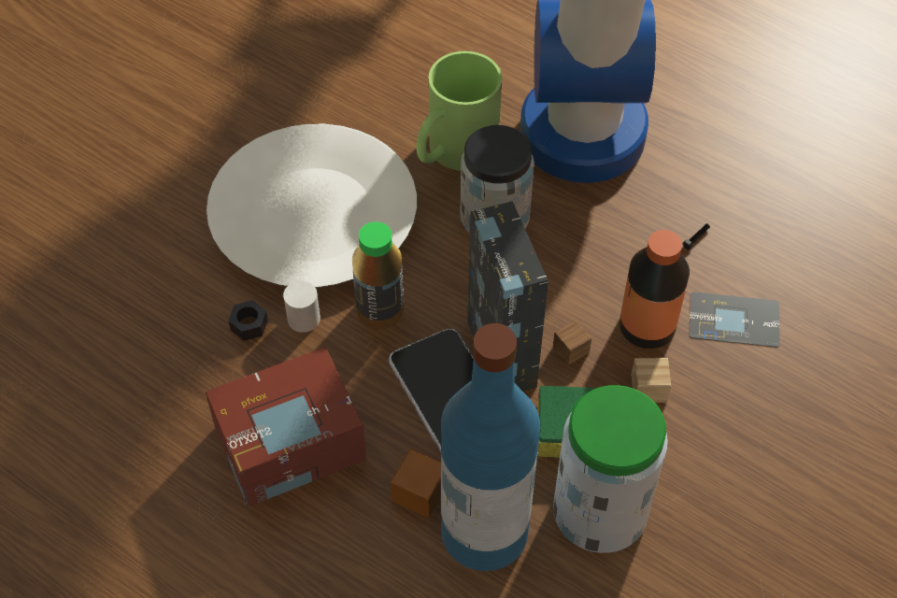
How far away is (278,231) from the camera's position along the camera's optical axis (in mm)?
1390

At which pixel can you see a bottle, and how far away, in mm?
(377, 277), 1259 mm

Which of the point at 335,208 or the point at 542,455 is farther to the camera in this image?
the point at 335,208

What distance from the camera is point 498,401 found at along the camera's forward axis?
1.00m

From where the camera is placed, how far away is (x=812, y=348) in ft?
4.32

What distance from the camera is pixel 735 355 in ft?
4.30

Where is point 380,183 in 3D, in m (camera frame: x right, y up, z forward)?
(-0.070, 0.119, 1.419)

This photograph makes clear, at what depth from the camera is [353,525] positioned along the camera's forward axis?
120.8cm

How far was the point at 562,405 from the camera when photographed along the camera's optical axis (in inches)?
48.84

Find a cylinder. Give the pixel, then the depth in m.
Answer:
[302,306], 1.292 m

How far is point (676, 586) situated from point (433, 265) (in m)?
0.40

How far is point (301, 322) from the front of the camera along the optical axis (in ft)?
4.30

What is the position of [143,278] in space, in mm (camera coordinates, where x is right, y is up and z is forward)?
(-301, 20, 1361)

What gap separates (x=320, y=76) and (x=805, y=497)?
2.257ft

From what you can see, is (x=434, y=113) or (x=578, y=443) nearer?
(x=578, y=443)

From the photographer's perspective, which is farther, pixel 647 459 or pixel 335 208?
pixel 335 208

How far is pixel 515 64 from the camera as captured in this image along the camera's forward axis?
60.24 inches

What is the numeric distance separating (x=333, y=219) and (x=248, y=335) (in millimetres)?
162

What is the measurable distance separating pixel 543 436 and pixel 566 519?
84 millimetres
